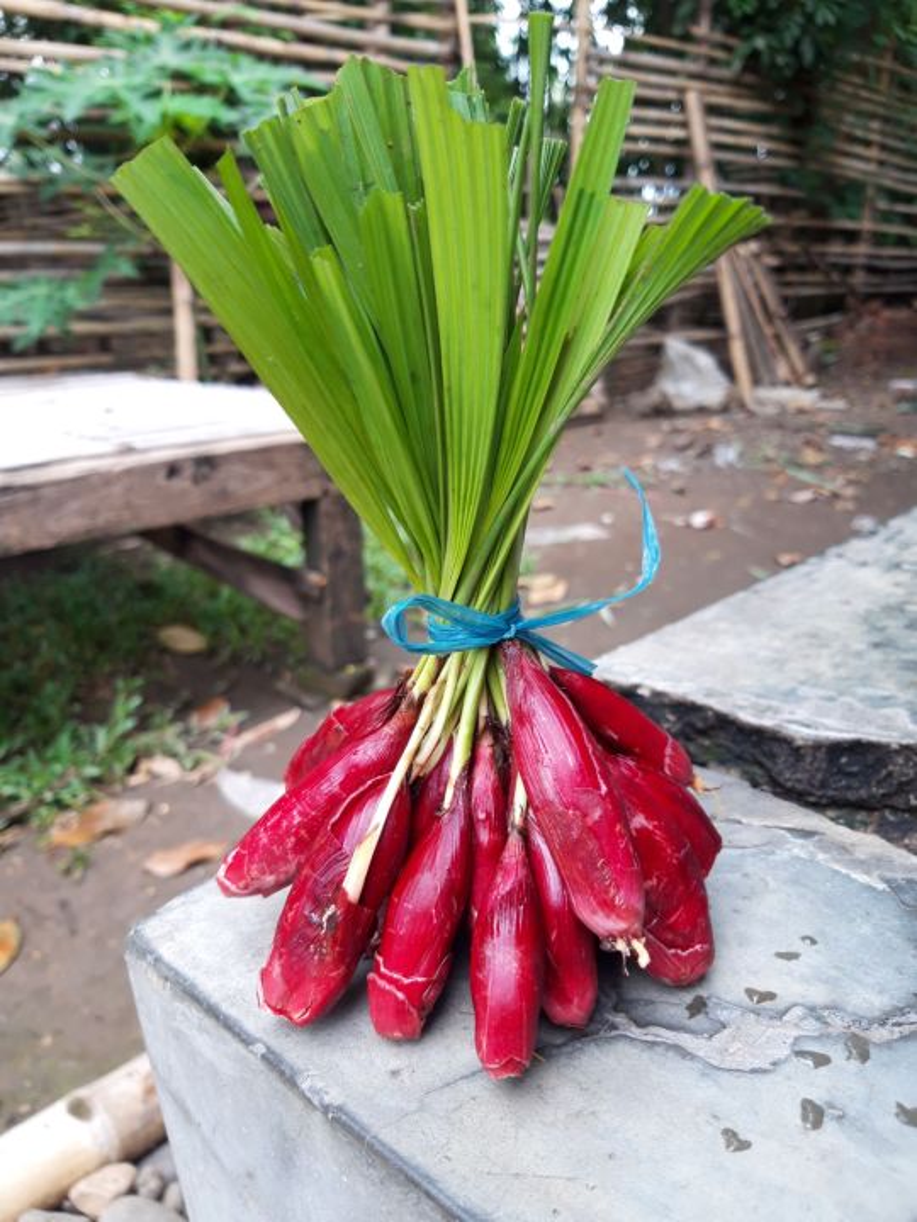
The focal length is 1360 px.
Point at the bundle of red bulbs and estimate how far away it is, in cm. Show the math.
Position in the image: (483, 856)
Opposite edges: (228, 893), (710, 825)
Span in the image = √((710 - 228)² + (893 - 825)²) = 487 px
Real span ≈ 11.0 cm
Depth = focal length × real span / span in the image = 1360 × 11.0 / 487 = 30.7 cm
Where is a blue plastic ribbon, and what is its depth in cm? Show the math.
Position in the image: (511, 622)
Opposite edges: (396, 642), (658, 567)
Span in the image = √((658 - 396)² + (642 - 567)²) = 273 px
Real span ≈ 6.3 cm
Depth = focal length × real span / span in the image = 1360 × 6.3 / 273 = 31.4 cm
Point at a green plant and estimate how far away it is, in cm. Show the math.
Position in the image: (447, 499)
Opposite edges: (413, 75), (498, 1076)
Span in the image = √((498 - 413)² + (1076 - 75)²) = 1005 px
Real span ≈ 22.4 cm
Depth = focal length × real span / span in the image = 1360 × 22.4 / 1005 = 30.3 cm
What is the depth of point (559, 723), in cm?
30.0
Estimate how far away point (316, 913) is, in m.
0.302
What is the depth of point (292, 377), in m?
0.309
